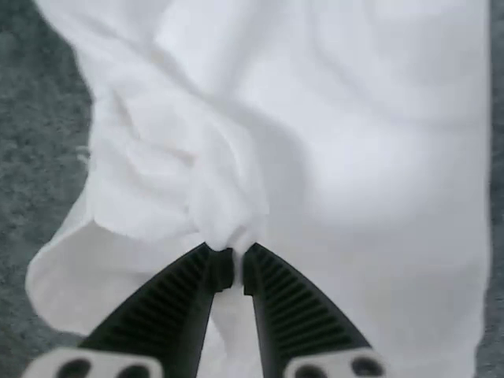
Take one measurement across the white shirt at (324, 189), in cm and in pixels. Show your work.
Physical span ≈ 16.2 cm
Opposite edges: (83, 189), (487, 189)
Span in pixels = 487 − 83 = 404 px
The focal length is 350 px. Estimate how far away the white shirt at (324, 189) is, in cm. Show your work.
Depth = focal length × physical span / span in pixels = 350 × 16.2 / 404 = 14.0 cm
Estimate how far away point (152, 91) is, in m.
0.13
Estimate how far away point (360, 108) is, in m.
0.13
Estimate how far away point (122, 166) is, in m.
0.14
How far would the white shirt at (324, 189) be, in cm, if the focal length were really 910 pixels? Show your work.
Depth = focal length × physical span / span in pixels = 910 × 16.2 / 404 = 36.5 cm
